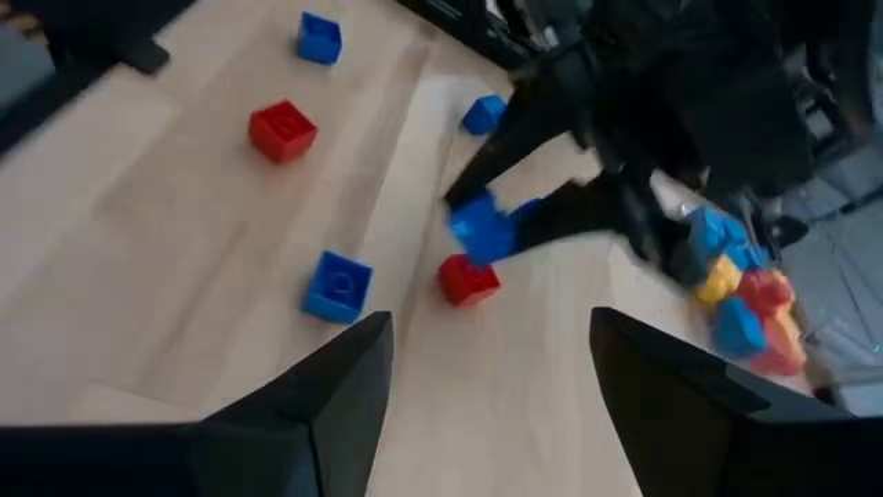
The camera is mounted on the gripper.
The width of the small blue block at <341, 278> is 3.2 cm.
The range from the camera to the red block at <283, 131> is 29.9 cm.
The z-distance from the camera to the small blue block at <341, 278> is 26.4 cm.
